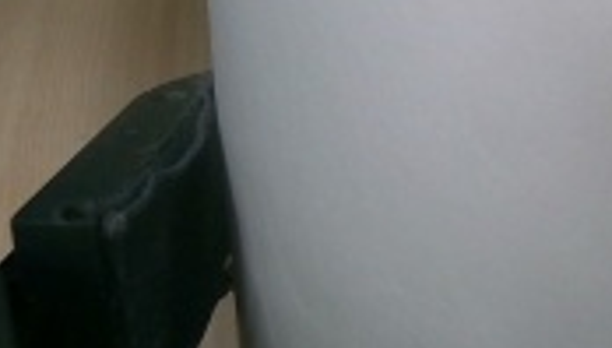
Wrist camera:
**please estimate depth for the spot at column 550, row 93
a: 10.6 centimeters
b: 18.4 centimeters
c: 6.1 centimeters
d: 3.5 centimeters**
c

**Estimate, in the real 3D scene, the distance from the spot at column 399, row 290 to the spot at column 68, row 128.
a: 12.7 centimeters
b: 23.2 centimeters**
b

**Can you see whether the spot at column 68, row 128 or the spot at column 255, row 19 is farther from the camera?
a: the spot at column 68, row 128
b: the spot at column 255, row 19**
a

